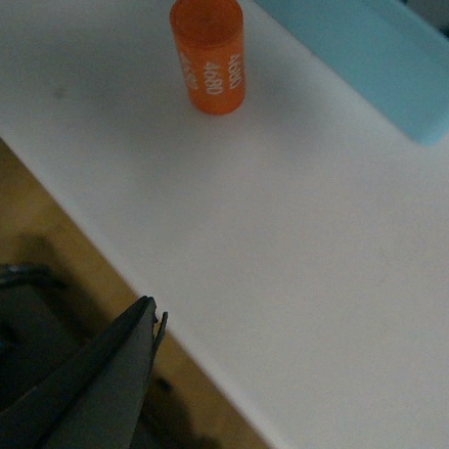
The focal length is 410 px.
### How far should I advance the hand so its fingertips are level with the blue box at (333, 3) in inches?
roughly 9.1 inches

### What is the separation between the fingertips and the orange cylinder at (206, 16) in inches?
roughly 8.4 inches

### Report the blue box's offset above or below the gripper's aim line in the tool frame. (Unit: inches)
2.1 inches up

### The blue box on the left side of the tool? (Y/N)
N

